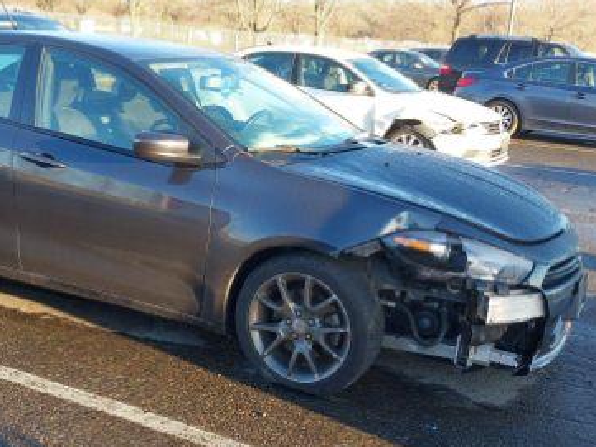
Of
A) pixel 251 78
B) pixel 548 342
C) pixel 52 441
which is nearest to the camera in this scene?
pixel 52 441

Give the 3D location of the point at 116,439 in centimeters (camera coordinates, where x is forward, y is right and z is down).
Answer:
(351, -78, 93)

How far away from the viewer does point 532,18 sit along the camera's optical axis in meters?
54.7

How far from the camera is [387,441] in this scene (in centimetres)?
369

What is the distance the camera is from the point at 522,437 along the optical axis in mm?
3796

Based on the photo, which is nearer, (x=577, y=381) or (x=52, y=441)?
(x=52, y=441)

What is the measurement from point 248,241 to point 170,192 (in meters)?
0.50

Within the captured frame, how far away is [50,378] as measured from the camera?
4052 mm

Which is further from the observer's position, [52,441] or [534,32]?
[534,32]

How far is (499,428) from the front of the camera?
3.88m

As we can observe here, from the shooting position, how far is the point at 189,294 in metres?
4.23

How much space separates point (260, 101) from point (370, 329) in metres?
1.68

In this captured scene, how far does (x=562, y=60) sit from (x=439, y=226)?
12494 mm

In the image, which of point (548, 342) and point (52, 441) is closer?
point (52, 441)

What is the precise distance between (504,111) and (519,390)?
12.0m

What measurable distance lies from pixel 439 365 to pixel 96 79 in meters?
2.45

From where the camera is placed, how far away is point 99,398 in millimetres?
3879

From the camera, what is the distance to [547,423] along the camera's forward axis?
396 cm

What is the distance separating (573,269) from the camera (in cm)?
428

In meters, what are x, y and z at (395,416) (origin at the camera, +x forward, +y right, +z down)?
(3.93, 0.45, 0.91)

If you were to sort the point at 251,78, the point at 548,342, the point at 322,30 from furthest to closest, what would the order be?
the point at 322,30, the point at 251,78, the point at 548,342

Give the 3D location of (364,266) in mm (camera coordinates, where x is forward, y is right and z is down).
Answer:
(3931, 305, 201)

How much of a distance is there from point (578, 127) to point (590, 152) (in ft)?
1.58
